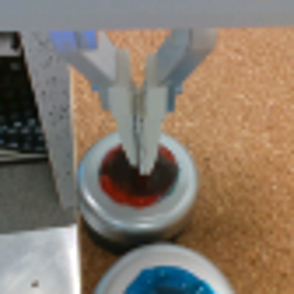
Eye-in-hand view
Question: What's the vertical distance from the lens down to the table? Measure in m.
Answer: 0.201

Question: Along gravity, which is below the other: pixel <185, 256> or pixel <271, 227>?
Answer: pixel <271, 227>

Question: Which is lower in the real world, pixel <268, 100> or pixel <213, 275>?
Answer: pixel <268, 100>

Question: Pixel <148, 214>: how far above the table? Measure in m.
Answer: 0.035

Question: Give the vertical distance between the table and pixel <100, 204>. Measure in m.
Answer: 0.035

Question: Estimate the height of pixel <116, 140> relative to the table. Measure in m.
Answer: 0.040

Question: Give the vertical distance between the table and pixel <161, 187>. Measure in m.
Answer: 0.040

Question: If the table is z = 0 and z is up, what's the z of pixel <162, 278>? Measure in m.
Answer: 0.043

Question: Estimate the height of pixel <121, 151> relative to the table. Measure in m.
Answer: 0.043

